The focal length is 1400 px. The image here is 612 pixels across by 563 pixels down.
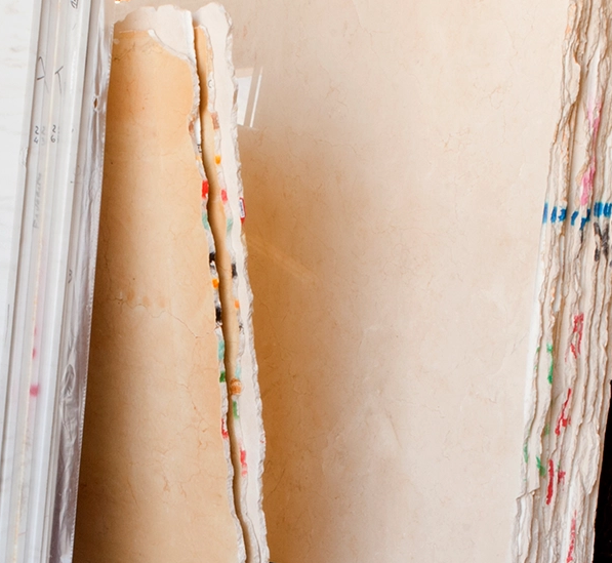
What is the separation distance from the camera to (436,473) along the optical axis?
4.30 m

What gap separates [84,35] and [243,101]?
1503 millimetres

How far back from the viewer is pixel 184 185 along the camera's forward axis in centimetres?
375

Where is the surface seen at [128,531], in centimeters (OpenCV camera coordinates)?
(-49, 69, 389)

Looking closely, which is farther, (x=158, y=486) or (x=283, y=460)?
(x=283, y=460)

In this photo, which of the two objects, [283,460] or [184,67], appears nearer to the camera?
[184,67]

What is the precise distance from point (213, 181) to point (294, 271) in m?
0.99

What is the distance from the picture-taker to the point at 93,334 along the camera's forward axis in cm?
395

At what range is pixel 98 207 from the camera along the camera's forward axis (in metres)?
3.55

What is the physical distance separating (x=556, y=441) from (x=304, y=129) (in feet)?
4.41

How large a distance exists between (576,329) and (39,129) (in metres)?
1.73

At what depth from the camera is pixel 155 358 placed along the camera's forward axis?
3.82 m

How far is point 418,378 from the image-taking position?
14.3ft

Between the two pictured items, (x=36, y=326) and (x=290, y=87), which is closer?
(x=36, y=326)

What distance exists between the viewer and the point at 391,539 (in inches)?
174

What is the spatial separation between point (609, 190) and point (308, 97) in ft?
3.50

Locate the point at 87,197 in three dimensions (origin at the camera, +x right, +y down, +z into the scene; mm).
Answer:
(-542, -209, 3492)

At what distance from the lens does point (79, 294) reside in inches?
136

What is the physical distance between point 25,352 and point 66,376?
0.15 meters

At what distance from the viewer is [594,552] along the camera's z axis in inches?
178

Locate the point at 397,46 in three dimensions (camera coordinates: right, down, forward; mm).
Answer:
(290, -745, 4439)
